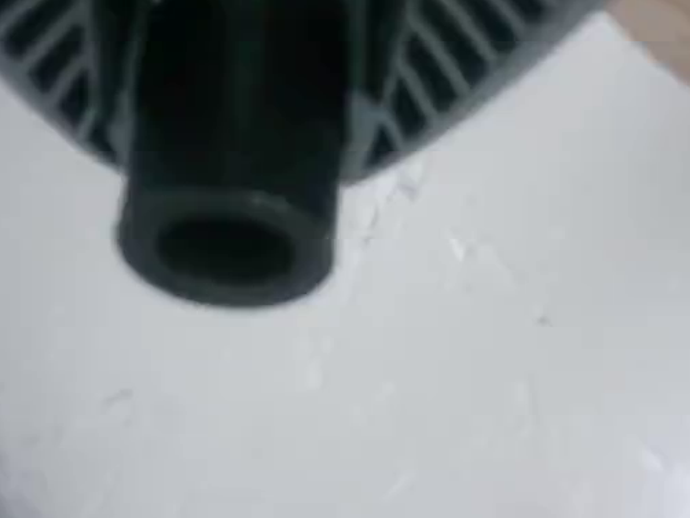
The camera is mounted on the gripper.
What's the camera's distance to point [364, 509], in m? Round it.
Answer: 0.25
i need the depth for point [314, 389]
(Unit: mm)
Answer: 253
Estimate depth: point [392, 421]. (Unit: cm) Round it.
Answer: 25
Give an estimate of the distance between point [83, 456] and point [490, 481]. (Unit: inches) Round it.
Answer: 6
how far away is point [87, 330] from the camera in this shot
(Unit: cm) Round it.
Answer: 25
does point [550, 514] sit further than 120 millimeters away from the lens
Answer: yes
